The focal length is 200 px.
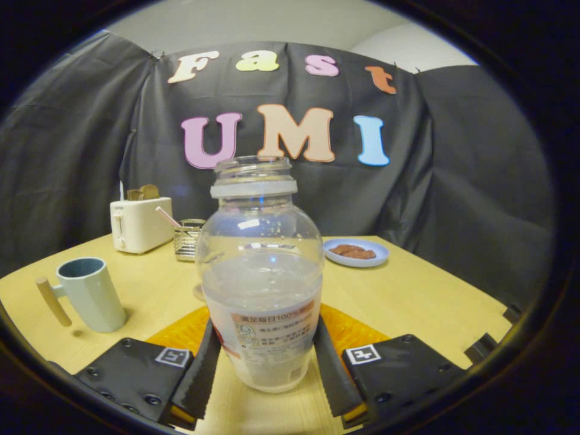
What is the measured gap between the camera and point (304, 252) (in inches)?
3.52

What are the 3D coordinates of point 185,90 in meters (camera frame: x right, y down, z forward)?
(-0.536, -0.808, 0.739)

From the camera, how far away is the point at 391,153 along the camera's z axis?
0.806 metres

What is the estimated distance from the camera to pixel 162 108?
2.470 feet

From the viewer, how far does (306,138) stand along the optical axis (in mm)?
801

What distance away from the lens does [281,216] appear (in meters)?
0.090

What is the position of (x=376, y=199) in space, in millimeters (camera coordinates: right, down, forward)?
(385, -92, 816)

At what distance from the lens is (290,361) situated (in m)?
0.090

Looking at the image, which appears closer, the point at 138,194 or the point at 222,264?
the point at 222,264

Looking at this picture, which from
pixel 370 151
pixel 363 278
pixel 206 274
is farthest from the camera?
pixel 370 151

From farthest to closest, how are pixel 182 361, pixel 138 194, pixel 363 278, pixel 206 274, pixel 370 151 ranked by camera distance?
pixel 370 151
pixel 138 194
pixel 363 278
pixel 206 274
pixel 182 361

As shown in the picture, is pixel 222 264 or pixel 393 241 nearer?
pixel 222 264

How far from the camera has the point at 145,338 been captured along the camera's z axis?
0.472ft

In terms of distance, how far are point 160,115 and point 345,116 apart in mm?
957

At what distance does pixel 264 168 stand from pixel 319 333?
11.0 centimetres

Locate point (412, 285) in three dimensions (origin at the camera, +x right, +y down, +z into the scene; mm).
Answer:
(266, 159, 337)

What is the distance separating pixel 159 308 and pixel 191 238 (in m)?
0.245

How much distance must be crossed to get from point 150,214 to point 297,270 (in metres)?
0.558

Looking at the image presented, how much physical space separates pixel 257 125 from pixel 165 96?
0.627 meters

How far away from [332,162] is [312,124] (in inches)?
8.57

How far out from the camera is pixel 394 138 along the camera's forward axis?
2.623ft

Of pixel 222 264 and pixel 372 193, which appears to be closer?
pixel 222 264

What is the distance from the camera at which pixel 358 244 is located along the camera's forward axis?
1.959ft
